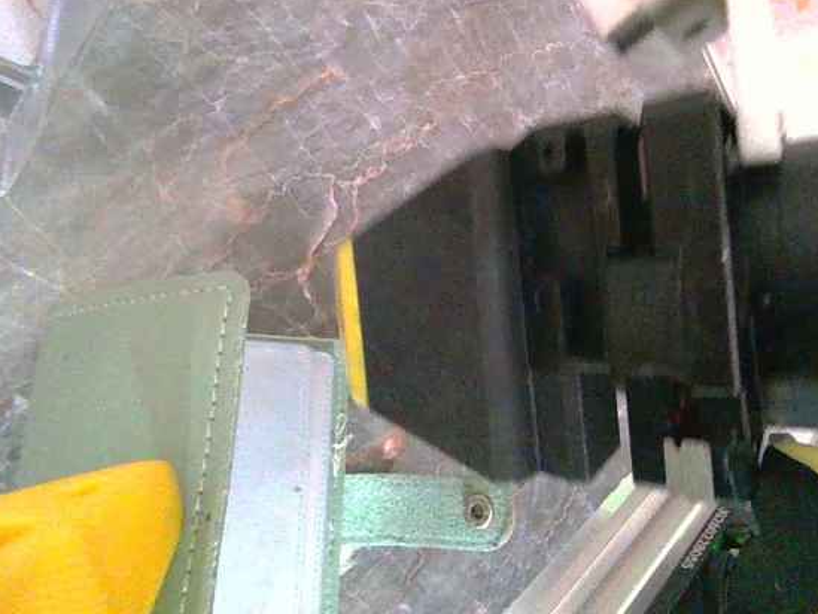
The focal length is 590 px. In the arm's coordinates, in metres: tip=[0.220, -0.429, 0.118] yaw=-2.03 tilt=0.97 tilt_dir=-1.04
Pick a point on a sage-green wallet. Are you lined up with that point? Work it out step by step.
Sage-green wallet: at (130, 376)
Going straight down, the gripper lands at: (257, 463)
Offset right in the picture ≈ -0.042 m
Offset up in the picture ≈ 0.018 m
Picture right, in the arm's axes = (cos(yaw), sin(yaw)) = (cos(-2.03), sin(-2.03)) = (-0.443, -0.896)
Picture up, in the arm's axes = (-sin(yaw), cos(yaw)) = (0.896, -0.443)
Move = offset right * picture right + offset up * picture up = -0.042 * (-0.443, -0.896) + 0.018 * (0.896, -0.443) = (0.035, 0.030) m
New position = tip + move = (0.220, -0.429) + (0.035, 0.030) = (0.255, -0.399) m
Length of the move = sqrt(0.035^2 + 0.030^2) = 0.046 m
Lined up (within 0.02 m)? 0.046 >= 0.02, so no
